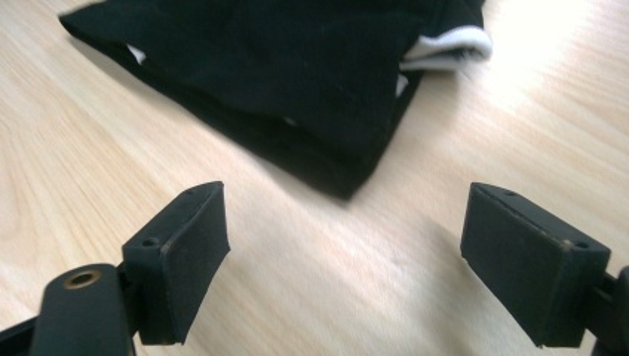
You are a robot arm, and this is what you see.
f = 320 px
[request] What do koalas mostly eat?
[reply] Koalas mostly eat eucalyptus leaves.
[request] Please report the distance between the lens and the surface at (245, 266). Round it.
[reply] Approximately 11 cm
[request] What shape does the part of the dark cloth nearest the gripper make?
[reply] It comes to a pointed corner, a bit like a triangle.
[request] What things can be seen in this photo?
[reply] There is a black cloth with some white parts, a light wood-look surface, and two dark gripper fingers.
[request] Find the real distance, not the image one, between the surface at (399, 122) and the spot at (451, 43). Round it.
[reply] Approximately 4 cm
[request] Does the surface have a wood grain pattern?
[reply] Yes, it has a light wood grain pattern.
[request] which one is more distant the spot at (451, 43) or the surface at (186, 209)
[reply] The spot at (451, 43)
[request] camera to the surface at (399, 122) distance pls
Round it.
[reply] Approximately 14 cm
